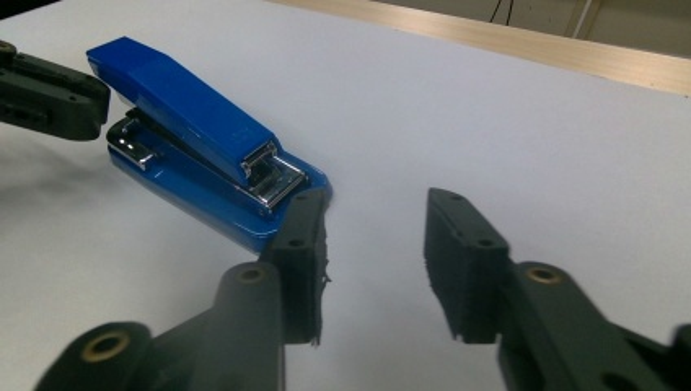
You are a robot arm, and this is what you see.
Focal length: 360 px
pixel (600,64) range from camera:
28.2 centimeters
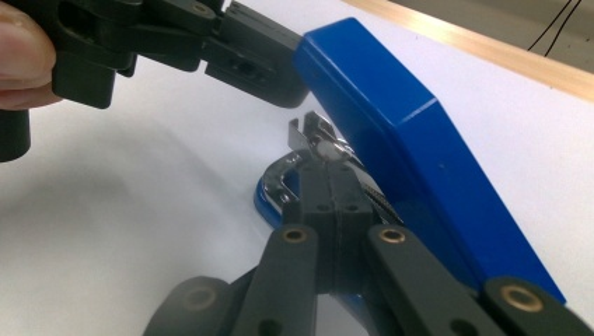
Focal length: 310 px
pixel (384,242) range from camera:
6.1 centimeters
